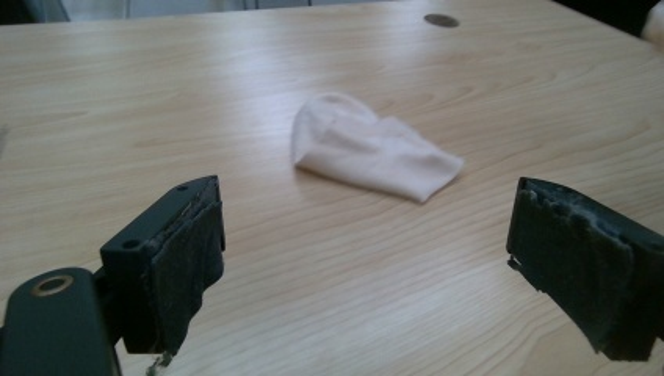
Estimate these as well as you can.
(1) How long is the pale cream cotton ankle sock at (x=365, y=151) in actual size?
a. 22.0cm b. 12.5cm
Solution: b.
